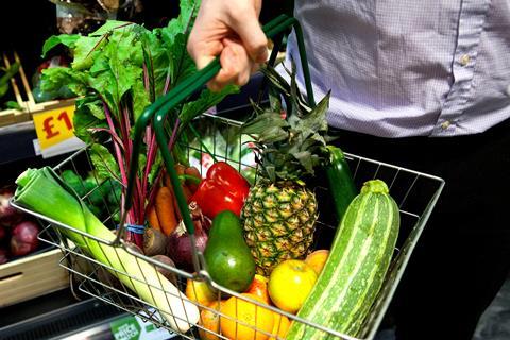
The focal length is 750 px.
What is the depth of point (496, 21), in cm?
103.7
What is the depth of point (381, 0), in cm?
102.5
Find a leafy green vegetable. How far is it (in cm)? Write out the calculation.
Position in the image: (102, 251)
Edges: (21, 174), (196, 323)
Span in pixels = √((196 − 21)² + (323 − 174)²) = 230 px
Real span ≈ 30.5 cm
Depth = focal length × real span ÷ span in pixels = 750 × 30.5 ÷ 230 = 99.5 cm
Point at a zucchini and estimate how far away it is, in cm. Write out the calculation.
Position in the image: (340, 182)
Edges: (335, 147), (341, 220)
Span in pixels = √((341 − 335)² + (220 − 147)²) = 73 px
Real span ≈ 10.6 cm
Depth = focal length × real span ÷ span in pixels = 750 × 10.6 ÷ 73 = 108.9 cm
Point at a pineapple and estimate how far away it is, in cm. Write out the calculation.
Position in the image: (284, 175)
Edges: (269, 273), (292, 71)
Span in pixels = √((292 − 269)² + (273 − 71)²) = 203 px
Real span ≈ 28.4 cm
Depth = focal length × real span ÷ span in pixels = 750 × 28.4 ÷ 203 = 104.9 cm
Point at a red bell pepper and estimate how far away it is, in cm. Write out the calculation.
Position in the image: (221, 190)
Edges: (201, 208), (239, 173)
Span in pixels = √((239 − 201)² + (208 − 173)²) = 52 px
Real span ≈ 8.1 cm
Depth = focal length × real span ÷ span in pixels = 750 × 8.1 ÷ 52 = 116.8 cm
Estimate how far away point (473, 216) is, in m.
1.228
